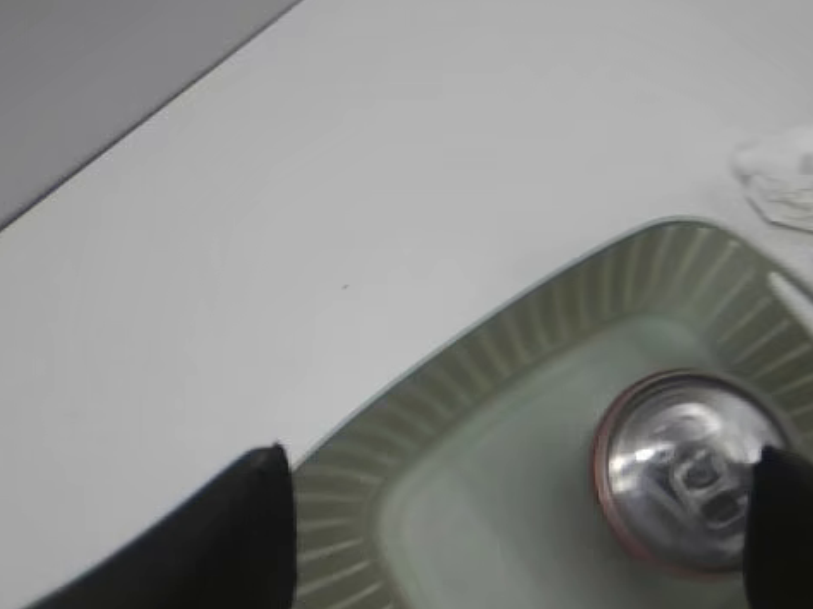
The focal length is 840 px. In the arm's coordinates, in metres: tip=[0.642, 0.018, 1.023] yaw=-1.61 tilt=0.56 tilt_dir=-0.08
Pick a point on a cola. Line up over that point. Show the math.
Cola: at (690, 472)
Spot straight below the gripper: (494, 479)
Gap right in the image ≈ 0.064 m
Gap up in the image ≈ 0.005 m
Image right, in the arm's axes = (cos(yaw), sin(yaw)) = (cos(-1.61), sin(-1.61)) = (-0.039, -0.999)
Image up, in the arm's axes = (-sin(yaw), cos(yaw)) = (0.999, -0.039)
Move = gap right * image right + gap up * image up = 0.064 * (-0.039, -0.999) + 0.005 * (0.999, -0.039) = (0.002, -0.064) m
Target = tip + move = (0.642, 0.018) + (0.002, -0.064) = (0.644, -0.046) m
Length of the move = sqrt(0.002^2 + (-0.064)^2) = 0.064 m
Lined up to begin with (within 0.02 m)? 0.064 >= 0.02, so no
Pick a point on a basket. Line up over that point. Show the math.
Basket: at (515, 398)
Spot straight below the gripper: (494, 479)
Gap right in the image ≈ 0.009 m
Gap up in the image ≈ 0.034 m
Image right, in the arm's axes = (cos(yaw), sin(yaw)) = (cos(-1.61), sin(-1.61)) = (-0.039, -0.999)
Image up, in the arm's axes = (-sin(yaw), cos(yaw)) = (0.999, -0.039)
Move = gap right * image right + gap up * image up = 0.009 * (-0.039, -0.999) + 0.034 * (0.999, -0.039) = (0.034, -0.010) m
Target = tip + move = (0.642, 0.018) + (0.034, -0.010) = (0.676, 0.008) m
Length of the move = sqrt(0.034^2 + (-0.010)^2) = 0.035 m
Lined up to begin with (within 0.02 m)? 0.035 >= 0.02, so no
